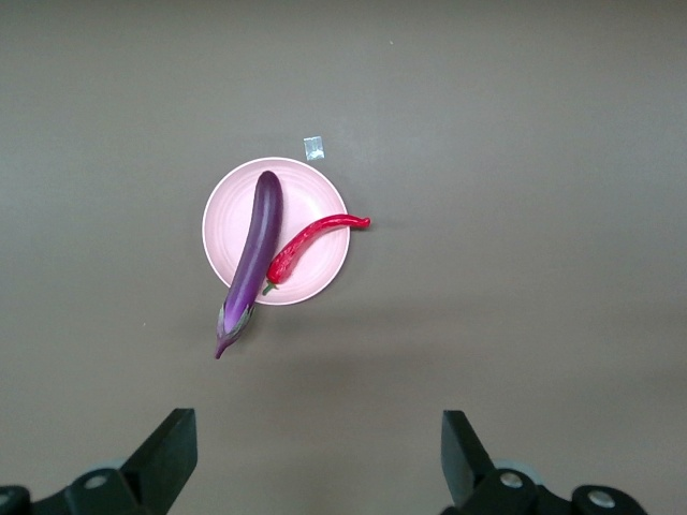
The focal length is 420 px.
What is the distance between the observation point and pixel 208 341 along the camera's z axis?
1.953 ft

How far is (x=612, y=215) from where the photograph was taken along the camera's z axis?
1.869 feet

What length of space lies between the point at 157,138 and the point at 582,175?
582 mm

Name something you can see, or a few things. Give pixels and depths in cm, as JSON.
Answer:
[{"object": "small pale scrap", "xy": [313, 148], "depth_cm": 56.4}]

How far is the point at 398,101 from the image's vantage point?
55.6 cm

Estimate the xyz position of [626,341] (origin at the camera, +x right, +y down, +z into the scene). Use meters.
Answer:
(0.400, 0.114, 0.590)

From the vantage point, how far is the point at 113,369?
1.971ft

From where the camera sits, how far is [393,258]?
580 millimetres

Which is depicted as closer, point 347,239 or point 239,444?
point 347,239

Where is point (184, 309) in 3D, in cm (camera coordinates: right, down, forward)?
(-23.2, 6.7, 59.0)

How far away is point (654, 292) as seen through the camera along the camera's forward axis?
581 mm

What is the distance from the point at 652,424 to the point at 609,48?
53.3 cm

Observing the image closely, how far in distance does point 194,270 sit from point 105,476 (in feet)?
1.654

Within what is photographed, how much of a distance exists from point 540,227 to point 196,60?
1.701 feet

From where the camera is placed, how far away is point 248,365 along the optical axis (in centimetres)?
59.9

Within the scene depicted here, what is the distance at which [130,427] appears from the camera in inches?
24.02

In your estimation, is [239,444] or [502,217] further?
[239,444]
